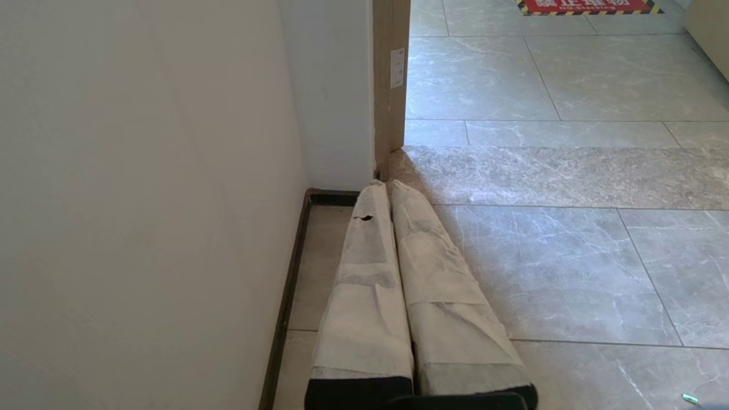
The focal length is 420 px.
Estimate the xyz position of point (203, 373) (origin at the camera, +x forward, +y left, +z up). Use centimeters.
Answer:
(47.6, 18.8, -19.6)

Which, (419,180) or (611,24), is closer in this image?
(419,180)

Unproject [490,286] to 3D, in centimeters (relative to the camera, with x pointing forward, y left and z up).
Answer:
(91.4, -27.2, -17.7)

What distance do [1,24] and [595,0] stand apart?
7.752 feet

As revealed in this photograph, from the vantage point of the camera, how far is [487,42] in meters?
1.742

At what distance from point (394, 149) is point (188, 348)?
900 mm

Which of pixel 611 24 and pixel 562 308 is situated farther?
pixel 611 24

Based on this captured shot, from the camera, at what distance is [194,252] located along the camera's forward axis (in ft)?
1.478

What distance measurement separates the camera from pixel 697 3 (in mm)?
1654

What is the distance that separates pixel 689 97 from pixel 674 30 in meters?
0.551

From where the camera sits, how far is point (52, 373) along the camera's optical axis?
0.839ft

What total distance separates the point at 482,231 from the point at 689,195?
55.7cm

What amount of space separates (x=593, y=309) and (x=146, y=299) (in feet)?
2.761

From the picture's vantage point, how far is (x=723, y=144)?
123.1 cm

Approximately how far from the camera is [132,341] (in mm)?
339

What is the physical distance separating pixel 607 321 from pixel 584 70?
106.2 cm

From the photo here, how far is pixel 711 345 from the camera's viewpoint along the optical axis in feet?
2.653

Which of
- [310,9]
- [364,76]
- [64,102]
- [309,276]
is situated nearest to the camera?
[64,102]

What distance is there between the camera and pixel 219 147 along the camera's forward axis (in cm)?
51.4

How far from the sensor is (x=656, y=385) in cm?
75.6

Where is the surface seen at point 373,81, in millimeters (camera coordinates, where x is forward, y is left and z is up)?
(864, -17, 252)

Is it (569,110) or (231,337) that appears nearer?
(231,337)

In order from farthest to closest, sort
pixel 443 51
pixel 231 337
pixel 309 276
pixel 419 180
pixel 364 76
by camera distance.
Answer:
pixel 443 51 > pixel 419 180 > pixel 309 276 > pixel 364 76 > pixel 231 337
